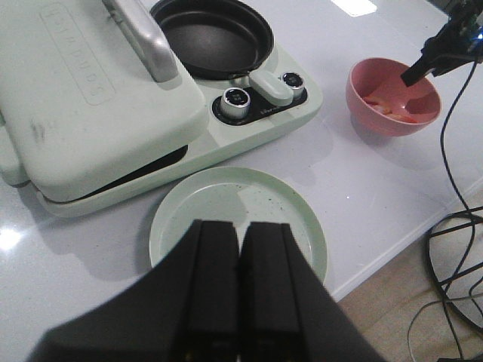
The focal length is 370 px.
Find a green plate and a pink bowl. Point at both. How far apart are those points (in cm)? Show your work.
Green plate: pixel (237, 195), depth ≈ 43.2 cm
Pink bowl: pixel (374, 77), depth ≈ 57.1 cm
Offset in the image plane ≈ 27.0 cm
Depth offset = 57.1 - 43.2 = 13.9 cm
Straight-line distance = sqrt(offset in the image plane^2 + depth offset^2) = sqrt(27.0^2 + 13.9^2) = 30.4 cm
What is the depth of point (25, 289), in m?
0.339
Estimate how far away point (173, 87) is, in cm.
34.4
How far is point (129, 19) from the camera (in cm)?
33.2
